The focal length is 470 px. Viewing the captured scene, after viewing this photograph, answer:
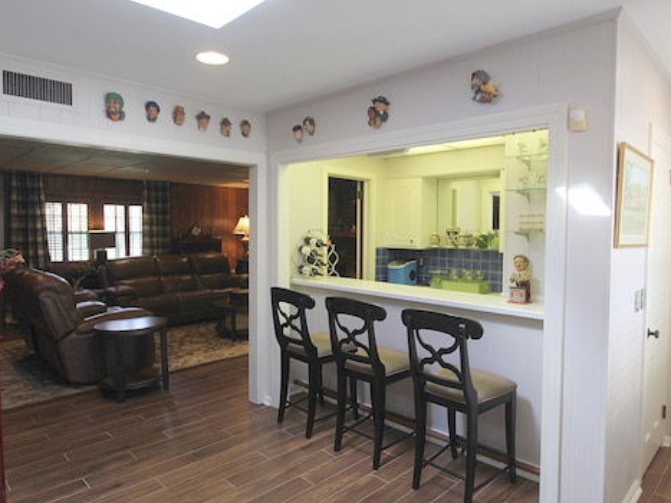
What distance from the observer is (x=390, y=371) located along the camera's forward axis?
114 inches

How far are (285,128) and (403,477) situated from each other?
2607 mm

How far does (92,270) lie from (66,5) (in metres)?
6.23

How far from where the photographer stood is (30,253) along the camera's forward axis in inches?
311

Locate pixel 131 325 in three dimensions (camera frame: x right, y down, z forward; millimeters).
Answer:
(-1774, 655, 4349)

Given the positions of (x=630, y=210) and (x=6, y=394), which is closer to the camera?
(x=630, y=210)

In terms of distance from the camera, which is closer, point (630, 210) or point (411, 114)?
point (630, 210)

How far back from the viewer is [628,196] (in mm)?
2083

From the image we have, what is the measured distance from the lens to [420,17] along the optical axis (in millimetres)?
2075

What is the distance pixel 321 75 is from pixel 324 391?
2.46m

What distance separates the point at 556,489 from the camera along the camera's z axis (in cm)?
215

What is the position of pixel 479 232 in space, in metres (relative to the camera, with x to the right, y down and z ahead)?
(1.63, -0.22, 5.20)

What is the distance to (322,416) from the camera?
3.67 meters

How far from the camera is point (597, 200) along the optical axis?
1.98 m

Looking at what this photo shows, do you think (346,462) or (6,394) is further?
(6,394)

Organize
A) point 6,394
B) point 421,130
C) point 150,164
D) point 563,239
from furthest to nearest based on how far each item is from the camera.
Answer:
point 150,164 → point 6,394 → point 421,130 → point 563,239

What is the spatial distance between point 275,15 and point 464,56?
3.33 feet

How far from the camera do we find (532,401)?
264 centimetres

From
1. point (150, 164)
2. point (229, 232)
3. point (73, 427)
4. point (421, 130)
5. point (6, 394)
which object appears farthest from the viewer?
point (229, 232)

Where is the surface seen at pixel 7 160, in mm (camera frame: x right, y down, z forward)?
(-4140, -1157, 6516)

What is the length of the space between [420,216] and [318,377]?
2.53 m

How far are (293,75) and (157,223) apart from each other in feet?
22.6

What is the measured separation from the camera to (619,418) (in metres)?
2.16
